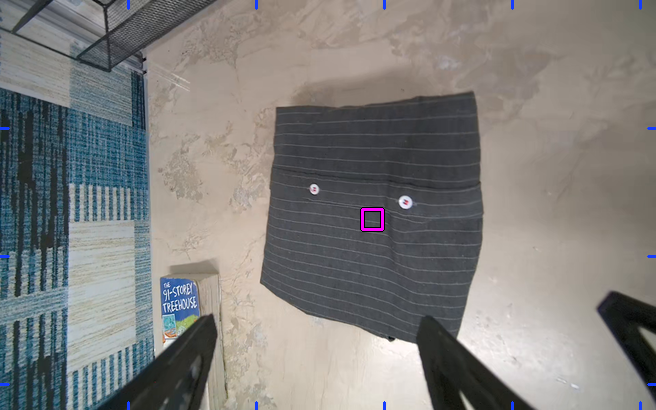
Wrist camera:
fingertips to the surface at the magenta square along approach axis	14.1 cm
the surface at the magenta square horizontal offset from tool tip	6.1 cm to the right
